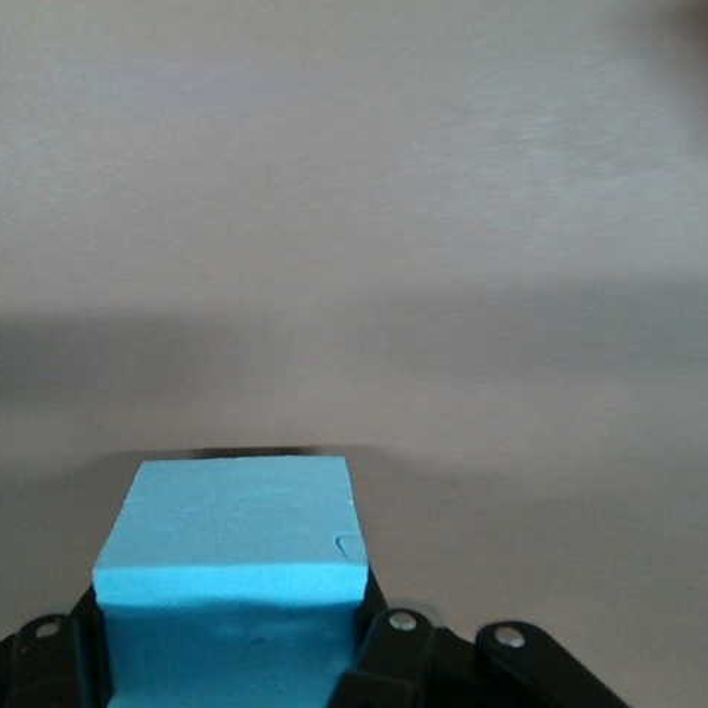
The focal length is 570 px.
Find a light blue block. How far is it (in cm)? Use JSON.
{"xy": [230, 571], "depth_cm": 11.7}
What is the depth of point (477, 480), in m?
0.196
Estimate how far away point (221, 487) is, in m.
0.152
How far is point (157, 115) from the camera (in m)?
0.180
